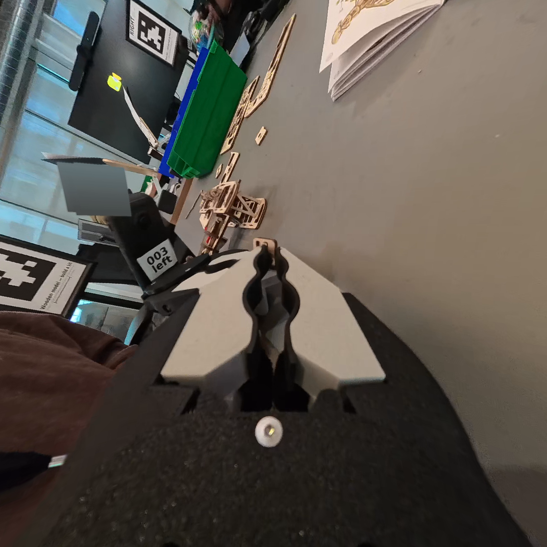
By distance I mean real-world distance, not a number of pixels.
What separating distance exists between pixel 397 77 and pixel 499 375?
19.7 cm

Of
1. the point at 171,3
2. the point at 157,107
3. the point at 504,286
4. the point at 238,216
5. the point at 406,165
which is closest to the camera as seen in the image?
the point at 504,286

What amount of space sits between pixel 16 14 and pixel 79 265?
4.729m

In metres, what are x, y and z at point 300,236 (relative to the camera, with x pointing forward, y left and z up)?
(0.203, -0.024, 0.033)

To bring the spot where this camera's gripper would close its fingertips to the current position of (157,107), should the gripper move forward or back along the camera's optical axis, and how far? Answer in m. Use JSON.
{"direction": "forward", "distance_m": 3.136}

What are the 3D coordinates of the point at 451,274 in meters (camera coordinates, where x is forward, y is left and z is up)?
(0.102, -0.079, -0.001)

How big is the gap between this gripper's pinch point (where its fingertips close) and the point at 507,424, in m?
0.127

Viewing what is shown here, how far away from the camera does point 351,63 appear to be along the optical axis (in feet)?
0.629

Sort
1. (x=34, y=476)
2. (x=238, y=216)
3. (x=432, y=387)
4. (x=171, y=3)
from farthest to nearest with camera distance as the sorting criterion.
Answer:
1. (x=171, y=3)
2. (x=238, y=216)
3. (x=34, y=476)
4. (x=432, y=387)

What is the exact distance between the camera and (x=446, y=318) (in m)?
0.098

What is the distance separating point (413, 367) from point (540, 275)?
0.061 metres

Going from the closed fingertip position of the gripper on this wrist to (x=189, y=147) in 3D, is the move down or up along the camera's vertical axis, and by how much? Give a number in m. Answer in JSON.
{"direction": "up", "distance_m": 0.301}

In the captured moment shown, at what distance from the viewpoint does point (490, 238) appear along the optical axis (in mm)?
94

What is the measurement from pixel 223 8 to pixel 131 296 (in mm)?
4665

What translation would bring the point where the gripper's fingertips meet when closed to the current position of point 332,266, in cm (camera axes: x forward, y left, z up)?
(0.9, -4.2, -1.0)

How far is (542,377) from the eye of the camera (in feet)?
0.240

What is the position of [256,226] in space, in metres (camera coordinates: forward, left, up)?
(0.276, 0.020, 0.057)

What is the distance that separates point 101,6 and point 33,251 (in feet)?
18.753

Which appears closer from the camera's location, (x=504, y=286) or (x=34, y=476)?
(x=504, y=286)

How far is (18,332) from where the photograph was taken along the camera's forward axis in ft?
0.879

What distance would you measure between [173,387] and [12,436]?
235 millimetres

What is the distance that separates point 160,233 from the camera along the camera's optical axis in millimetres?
236

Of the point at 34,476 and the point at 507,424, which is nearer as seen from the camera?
the point at 507,424

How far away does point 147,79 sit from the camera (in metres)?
3.143

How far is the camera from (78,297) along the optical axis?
661 mm

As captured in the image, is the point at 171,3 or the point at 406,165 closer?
the point at 406,165

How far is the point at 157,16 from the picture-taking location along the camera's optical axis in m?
1.386
